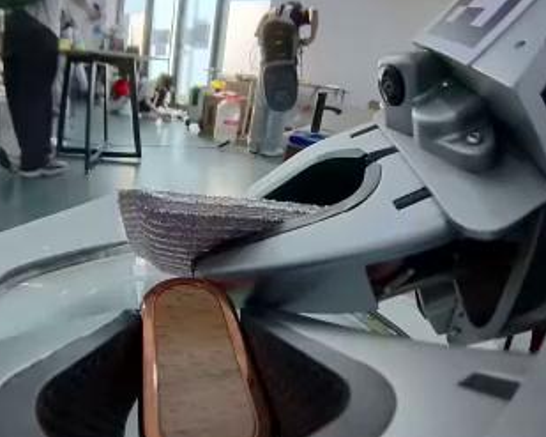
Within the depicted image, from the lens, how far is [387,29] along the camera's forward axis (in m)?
2.684

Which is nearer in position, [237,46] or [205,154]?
[205,154]

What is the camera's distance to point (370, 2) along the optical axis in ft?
8.515

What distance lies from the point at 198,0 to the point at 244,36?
109.4 cm

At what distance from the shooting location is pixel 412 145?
10.5 centimetres

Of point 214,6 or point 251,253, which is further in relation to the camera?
point 214,6

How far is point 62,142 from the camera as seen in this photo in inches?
57.39

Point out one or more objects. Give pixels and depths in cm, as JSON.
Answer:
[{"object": "lid knob", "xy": [204, 411], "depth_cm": 6.8}]

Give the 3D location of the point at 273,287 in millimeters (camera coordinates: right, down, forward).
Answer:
(1, 26, 104)

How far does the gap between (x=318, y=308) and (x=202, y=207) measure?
61 mm

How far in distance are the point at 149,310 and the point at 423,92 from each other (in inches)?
5.19

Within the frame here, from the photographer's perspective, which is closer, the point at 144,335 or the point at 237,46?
the point at 144,335

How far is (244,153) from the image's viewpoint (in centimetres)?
262.2

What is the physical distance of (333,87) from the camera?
2992mm

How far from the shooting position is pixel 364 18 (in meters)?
2.693

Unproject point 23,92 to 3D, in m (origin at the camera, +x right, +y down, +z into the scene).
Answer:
(-1.236, -0.619, 0.862)

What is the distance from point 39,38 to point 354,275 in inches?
61.48

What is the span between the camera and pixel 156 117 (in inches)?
131.00
